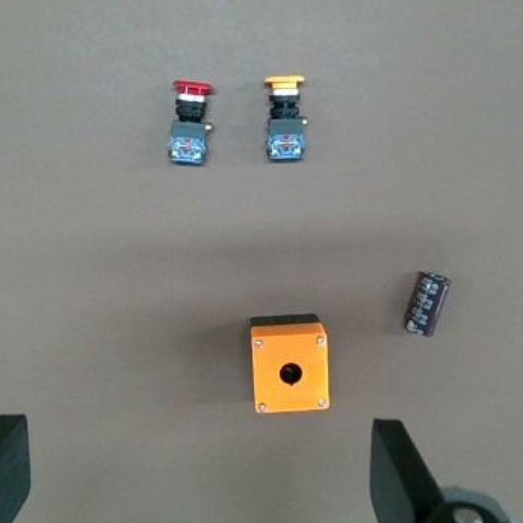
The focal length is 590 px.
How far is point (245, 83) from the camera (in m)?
0.58
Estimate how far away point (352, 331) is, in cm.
62.1
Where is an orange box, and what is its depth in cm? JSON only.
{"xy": [289, 343], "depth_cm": 55.7}
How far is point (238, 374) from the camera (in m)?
0.63
